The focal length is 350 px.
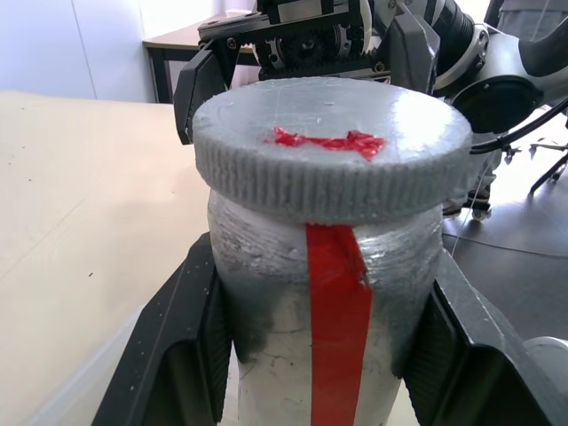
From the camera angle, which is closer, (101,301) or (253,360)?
(253,360)

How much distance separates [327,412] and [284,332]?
2.3 centimetres

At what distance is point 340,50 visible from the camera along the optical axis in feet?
0.528

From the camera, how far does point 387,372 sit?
2.75 inches

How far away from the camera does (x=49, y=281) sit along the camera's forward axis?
1.013 feet

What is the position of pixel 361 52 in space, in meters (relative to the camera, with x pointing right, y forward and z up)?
(0.036, 0.158, 0.074)

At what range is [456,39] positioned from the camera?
0.258 metres

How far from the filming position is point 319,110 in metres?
0.068

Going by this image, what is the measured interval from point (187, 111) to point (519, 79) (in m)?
0.263

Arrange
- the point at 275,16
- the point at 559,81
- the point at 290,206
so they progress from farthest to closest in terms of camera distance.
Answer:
the point at 559,81, the point at 275,16, the point at 290,206

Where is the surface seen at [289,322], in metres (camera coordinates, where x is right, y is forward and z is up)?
(0.001, 0.062, -0.019)

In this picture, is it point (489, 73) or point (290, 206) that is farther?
point (489, 73)

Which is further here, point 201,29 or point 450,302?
point 201,29

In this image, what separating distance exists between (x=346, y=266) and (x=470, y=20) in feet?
0.962

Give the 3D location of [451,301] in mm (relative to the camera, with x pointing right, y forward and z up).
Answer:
(31, 63, -16)

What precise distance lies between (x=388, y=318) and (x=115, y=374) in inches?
1.87

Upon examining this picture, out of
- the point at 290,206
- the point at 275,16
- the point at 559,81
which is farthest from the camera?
the point at 559,81

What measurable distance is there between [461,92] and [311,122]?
0.903ft

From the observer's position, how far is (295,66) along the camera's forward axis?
0.562 ft

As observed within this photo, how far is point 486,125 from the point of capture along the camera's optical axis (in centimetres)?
29.8

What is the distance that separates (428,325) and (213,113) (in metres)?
0.058

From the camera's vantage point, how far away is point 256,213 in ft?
0.189

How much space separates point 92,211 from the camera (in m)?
0.399
